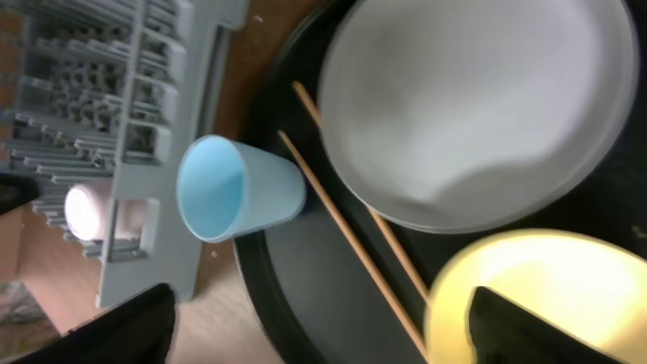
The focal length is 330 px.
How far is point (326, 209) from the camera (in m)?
0.284
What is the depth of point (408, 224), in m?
0.221
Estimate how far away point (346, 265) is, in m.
0.272
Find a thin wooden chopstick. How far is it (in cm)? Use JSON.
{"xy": [396, 247], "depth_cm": 24.2}
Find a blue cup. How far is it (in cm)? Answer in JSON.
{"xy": [257, 187], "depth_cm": 22.9}
